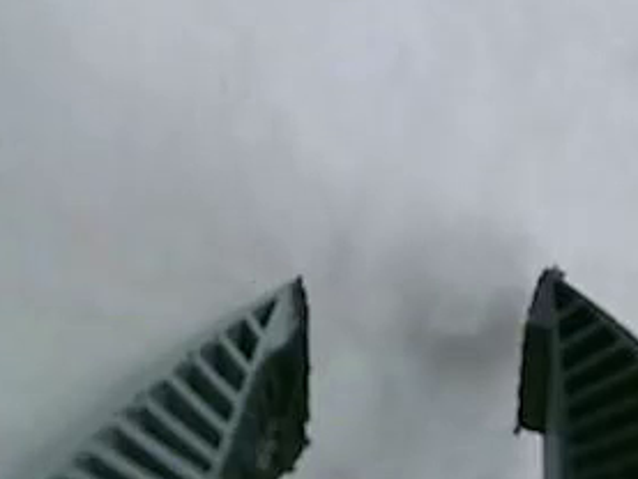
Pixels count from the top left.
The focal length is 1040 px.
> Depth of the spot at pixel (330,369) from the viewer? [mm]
Around 131mm.
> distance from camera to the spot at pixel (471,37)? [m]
Somewhere near 0.125m.
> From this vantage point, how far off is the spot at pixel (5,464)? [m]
I'd say 0.136m.
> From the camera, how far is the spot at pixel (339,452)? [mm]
Maybe 132mm.
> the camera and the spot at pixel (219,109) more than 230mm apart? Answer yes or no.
No.
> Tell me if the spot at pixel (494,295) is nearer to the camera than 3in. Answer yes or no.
No.
